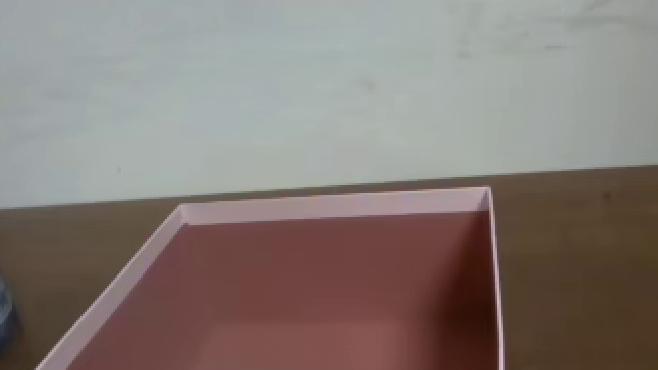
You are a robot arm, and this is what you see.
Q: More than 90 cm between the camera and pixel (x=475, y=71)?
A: no
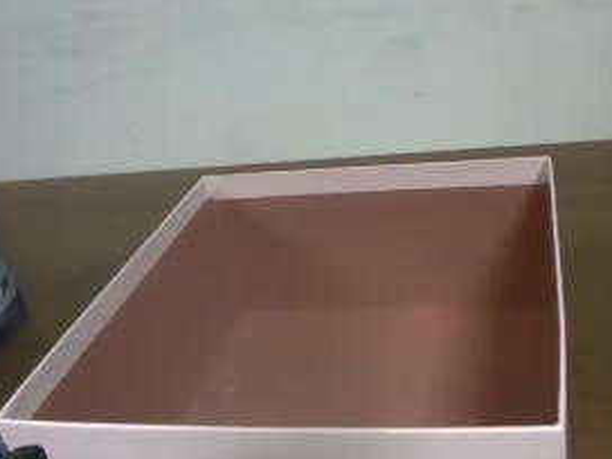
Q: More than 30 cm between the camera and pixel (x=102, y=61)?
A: yes
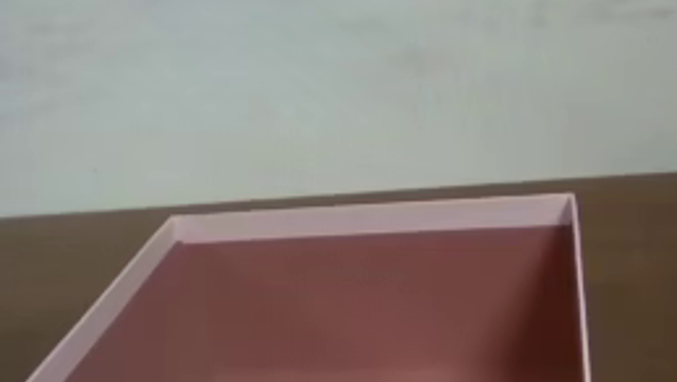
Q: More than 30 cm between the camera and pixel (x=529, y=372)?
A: yes
